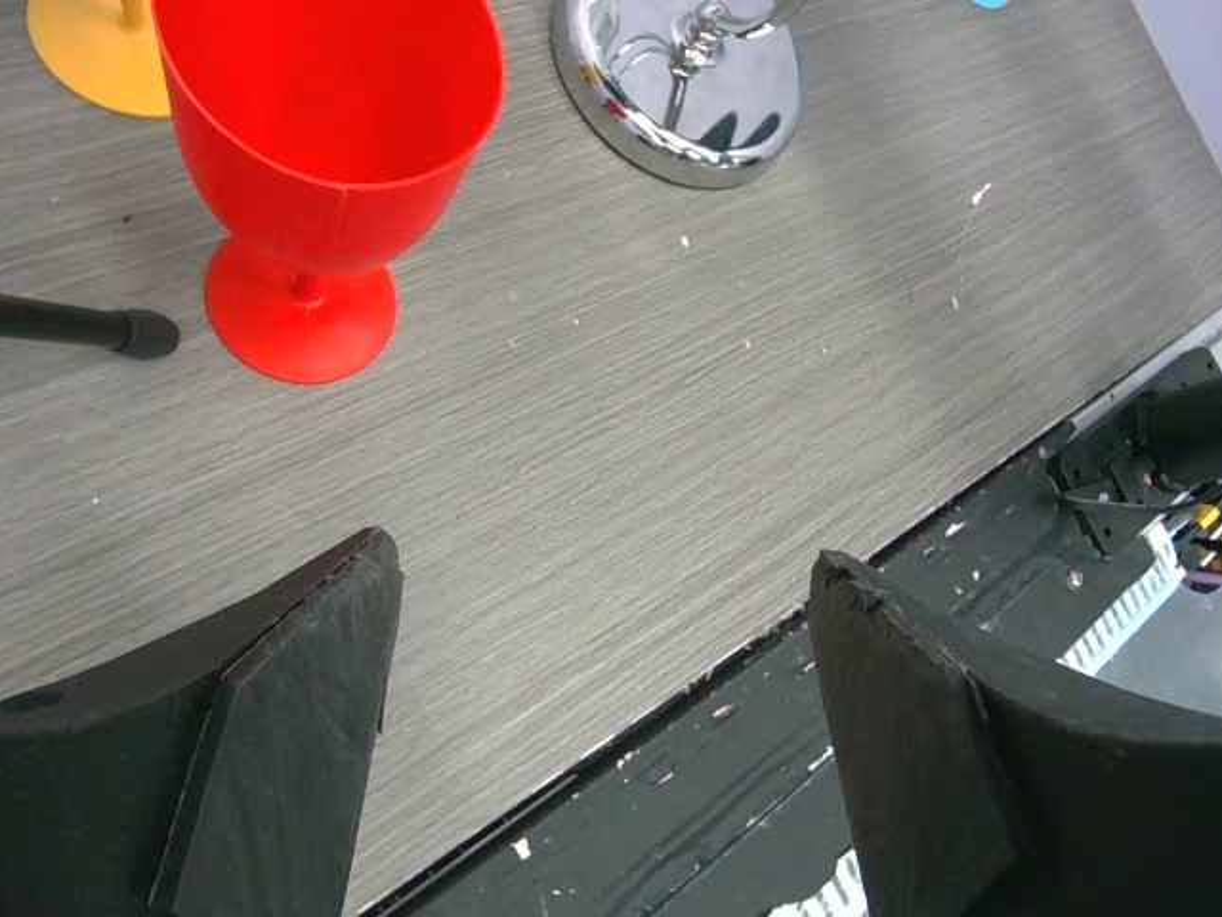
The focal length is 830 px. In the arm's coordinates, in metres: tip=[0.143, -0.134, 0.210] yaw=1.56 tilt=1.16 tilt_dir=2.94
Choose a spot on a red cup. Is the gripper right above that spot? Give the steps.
Red cup: pixel (329, 144)
Spot straight below the gripper: (408, 624)
Error right in the picture ≈ -0.051 m
Error up in the picture ≈ 0.149 m
Picture right, in the arm's axes = (cos(yaw), sin(yaw)) = (cos(1.56), sin(1.56)) = (0.011, 1.000)
Picture up, in the arm's axes = (-sin(yaw), cos(yaw)) = (-1.000, 0.011)
Move = error right × picture right + error up × picture up = -0.051 × (0.011, 1.000) + 0.149 × (-1.000, 0.011) = (-0.150, -0.049) m
New position = tip + move = (0.143, -0.134) + (-0.150, -0.049) = (-0.007, -0.183) m
Length of the move = √((-0.150)² + (-0.049)²) = 0.158 m
Lined up (within 0.02 m)? 0.158 ≥ 0.02, so no
